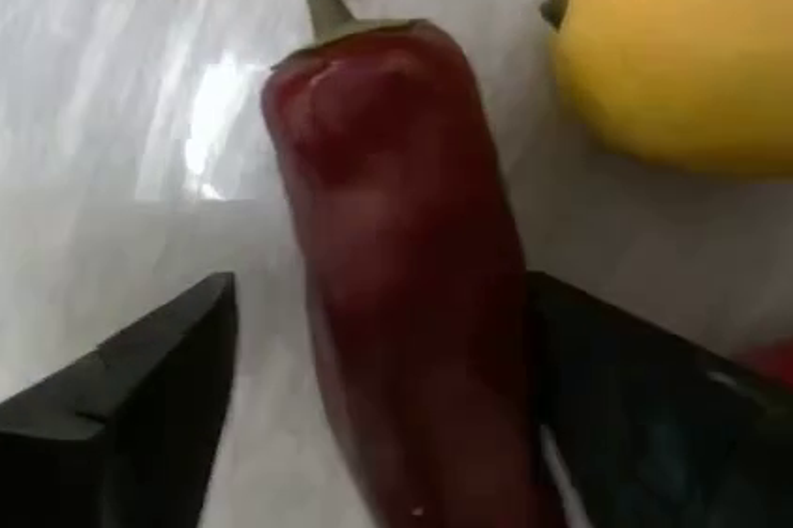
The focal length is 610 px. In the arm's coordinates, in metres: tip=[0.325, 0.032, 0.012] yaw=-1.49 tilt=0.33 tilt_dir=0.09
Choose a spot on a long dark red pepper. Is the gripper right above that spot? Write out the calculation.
Long dark red pepper: at (410, 286)
Where the gripper would land: (377, 303)
Gap right in the picture ≈ 0.004 m
Gap up in the picture ≈ 0.007 m
Picture right, in the arm's axes = (cos(yaw), sin(yaw)) = (cos(-1.49), sin(-1.49)) = (0.081, -0.997)
Picture up, in the arm's axes = (-sin(yaw), cos(yaw)) = (0.997, 0.081)
Move = gap right * picture right + gap up * picture up = 0.004 * (0.081, -0.997) + 0.007 * (0.997, 0.081) = (0.007, -0.003) m
Goal = tip + move = (0.325, 0.032) + (0.007, -0.003) = (0.332, 0.029) m
Distance to move = sqrt(0.007^2 + (-0.003)^2) = 0.008 m
Lined up (within 0.02 m)? 0.008 < 0.02, so yes
